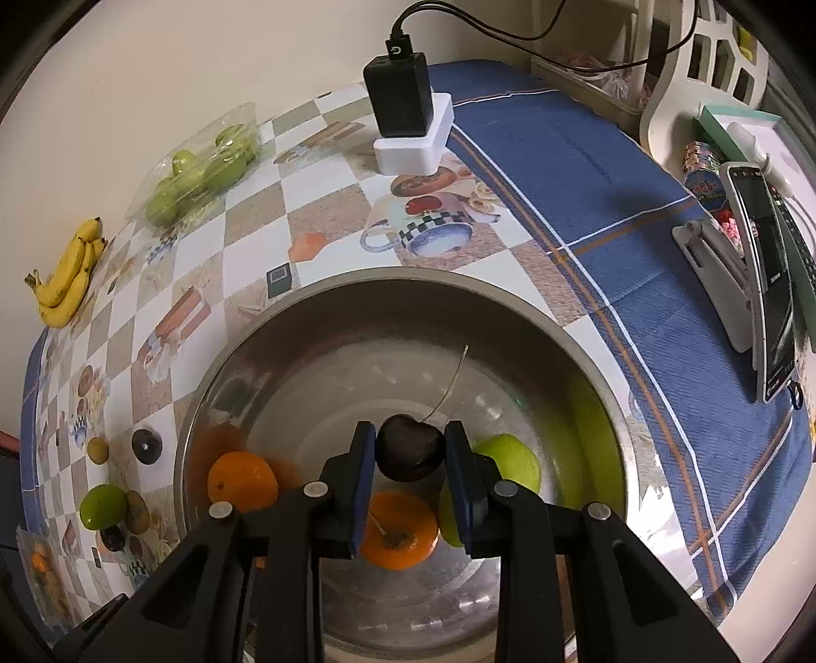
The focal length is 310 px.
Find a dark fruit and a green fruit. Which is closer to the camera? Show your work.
Dark fruit: at (409, 447), depth ≈ 11.4 cm
Green fruit: at (182, 159), depth ≈ 28.0 cm
Compare the depths: 11.4 < 28.0
Closer to the camera: dark fruit
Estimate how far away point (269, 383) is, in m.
0.172
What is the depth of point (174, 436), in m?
0.182
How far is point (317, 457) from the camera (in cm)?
16.1
